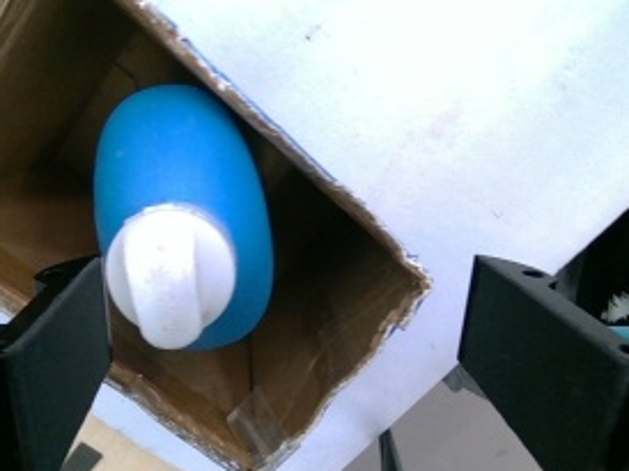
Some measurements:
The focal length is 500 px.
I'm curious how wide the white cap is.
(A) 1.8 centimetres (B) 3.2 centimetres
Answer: B
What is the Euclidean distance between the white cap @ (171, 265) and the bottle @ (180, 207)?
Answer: 1.6 centimetres.
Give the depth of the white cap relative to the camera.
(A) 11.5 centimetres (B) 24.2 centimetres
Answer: A
